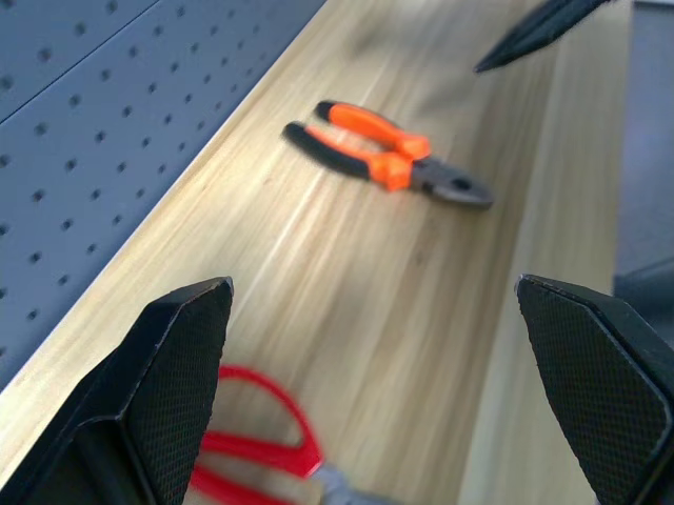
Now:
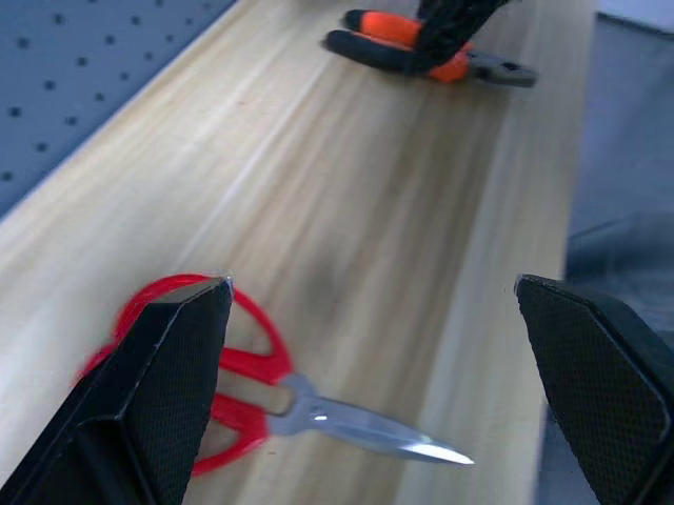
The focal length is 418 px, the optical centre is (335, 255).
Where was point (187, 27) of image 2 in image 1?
[217, 112]
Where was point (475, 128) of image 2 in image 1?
[504, 180]
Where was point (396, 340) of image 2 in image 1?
[429, 424]
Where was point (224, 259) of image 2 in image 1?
[256, 344]
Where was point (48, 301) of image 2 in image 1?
hidden
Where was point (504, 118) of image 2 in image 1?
[536, 164]
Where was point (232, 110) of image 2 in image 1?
[260, 189]
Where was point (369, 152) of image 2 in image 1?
[394, 218]
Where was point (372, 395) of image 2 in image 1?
[405, 487]
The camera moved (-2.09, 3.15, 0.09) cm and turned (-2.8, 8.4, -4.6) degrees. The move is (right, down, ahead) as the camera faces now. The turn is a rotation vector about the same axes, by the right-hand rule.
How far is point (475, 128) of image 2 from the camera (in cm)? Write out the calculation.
In image 1: (504, 180)
Lens distortion: small
Without the rotation = (504, 180) rotated by (2.8, -8.4, 4.6) degrees = (443, 174)
Disparity in y = 174 - 128 = 46 px
Pixels from centre = 174 - 255 = -81 px
Depth = (focal length * move down - pixels from centre * move ahead) / disparity = (418 * 3.15 - (-81) * 0.09) / 46 = (1316.7 - (-7.29)) / 46 = 1323.99 / 46 = 28.8 cm
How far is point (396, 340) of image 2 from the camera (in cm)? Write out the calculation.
In image 1: (429, 424)
Lens distortion: small
Without the rotation = (429, 424) rotated by (2.8, -8.4, 4.6) degrees = (353, 402)
Disparity in y = 402 - 340 = 62 px
Pixels from centre = 402 - 255 = 147 px
Depth = (focal length * move down - pixels from centre * move ahead) / disparity = (418 * 3.15 - 147 * 0.09) / 62 = (1316.7 - 13.23) / 62 = 1303.47 / 62 = 21.0 cm
